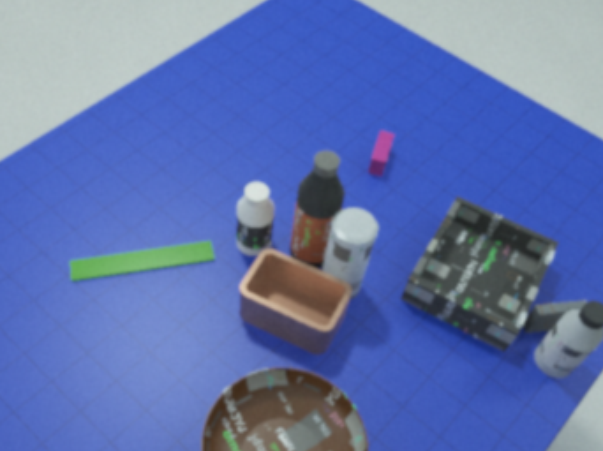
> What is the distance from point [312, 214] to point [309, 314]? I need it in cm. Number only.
13
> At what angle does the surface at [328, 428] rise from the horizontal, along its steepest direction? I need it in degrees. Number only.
29
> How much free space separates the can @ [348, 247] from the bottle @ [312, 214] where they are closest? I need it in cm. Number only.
1
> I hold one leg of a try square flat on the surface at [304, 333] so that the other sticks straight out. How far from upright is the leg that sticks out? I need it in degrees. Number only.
89
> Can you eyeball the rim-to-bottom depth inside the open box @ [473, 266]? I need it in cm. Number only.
4
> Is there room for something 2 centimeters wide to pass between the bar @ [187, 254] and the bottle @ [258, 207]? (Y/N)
Y
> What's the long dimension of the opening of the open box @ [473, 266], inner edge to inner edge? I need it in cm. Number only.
15
